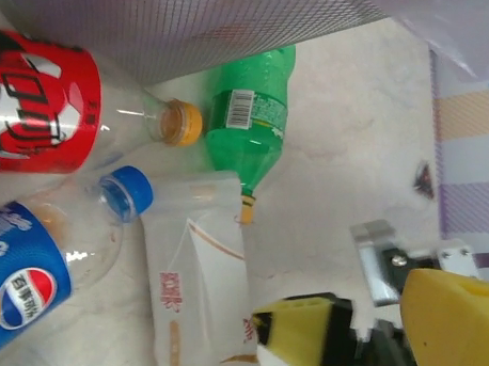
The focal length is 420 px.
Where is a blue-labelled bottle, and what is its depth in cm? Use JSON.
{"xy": [10, 266], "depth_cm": 17.8}
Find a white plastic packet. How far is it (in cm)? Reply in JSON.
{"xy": [196, 272], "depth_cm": 25.1}
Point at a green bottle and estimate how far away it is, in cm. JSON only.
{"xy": [250, 117], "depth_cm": 31.3}
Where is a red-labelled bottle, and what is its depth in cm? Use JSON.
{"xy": [20, 112], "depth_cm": 18.1}
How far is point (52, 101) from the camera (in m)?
0.191
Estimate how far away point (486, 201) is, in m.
0.724
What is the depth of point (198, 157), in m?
0.341
